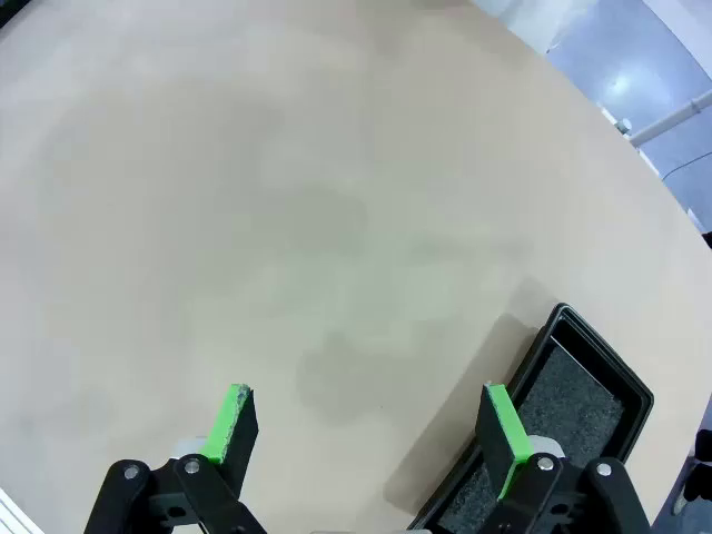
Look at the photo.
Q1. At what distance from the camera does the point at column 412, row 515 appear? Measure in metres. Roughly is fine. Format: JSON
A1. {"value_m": 0.24}

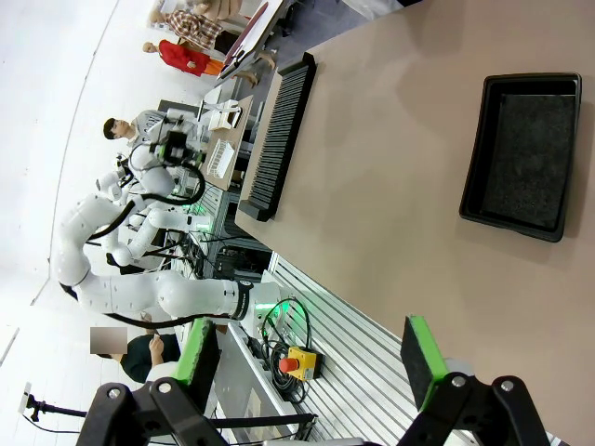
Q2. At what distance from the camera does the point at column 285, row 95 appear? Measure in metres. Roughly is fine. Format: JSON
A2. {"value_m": 0.93}

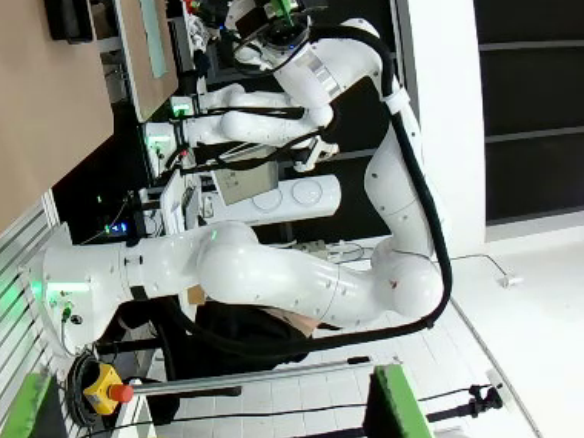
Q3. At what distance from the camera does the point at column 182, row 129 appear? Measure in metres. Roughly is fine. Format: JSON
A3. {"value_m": 2.08}

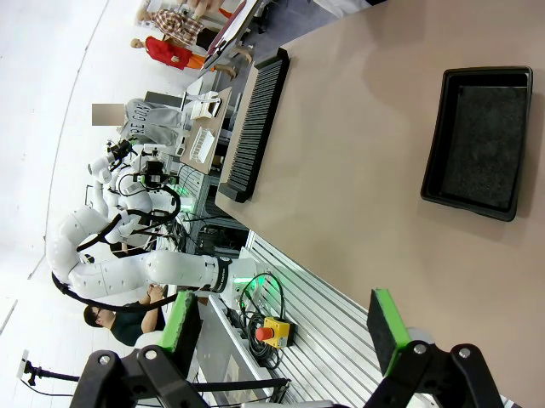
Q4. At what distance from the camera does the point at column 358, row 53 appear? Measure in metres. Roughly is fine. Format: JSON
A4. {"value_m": 0.58}

